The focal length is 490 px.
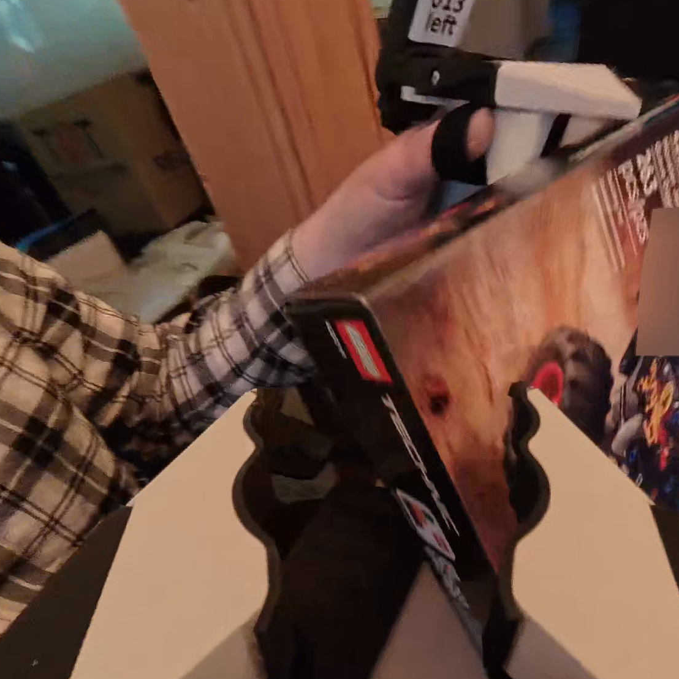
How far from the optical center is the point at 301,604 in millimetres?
323

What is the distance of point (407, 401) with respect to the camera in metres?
0.128

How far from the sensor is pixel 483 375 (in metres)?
0.138

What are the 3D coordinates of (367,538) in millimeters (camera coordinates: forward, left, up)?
(352, -23, -155)

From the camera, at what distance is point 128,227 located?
3.149m

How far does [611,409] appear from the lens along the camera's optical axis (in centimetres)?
16.0

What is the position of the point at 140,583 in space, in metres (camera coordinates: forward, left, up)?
(0.072, 0.029, -0.037)

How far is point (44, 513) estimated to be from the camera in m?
0.291

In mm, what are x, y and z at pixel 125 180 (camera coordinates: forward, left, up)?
(2982, 1089, 762)

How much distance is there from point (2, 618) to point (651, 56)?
3.496 ft

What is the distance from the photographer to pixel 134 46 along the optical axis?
113.67 inches

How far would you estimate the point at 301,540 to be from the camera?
370 mm

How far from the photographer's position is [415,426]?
132mm
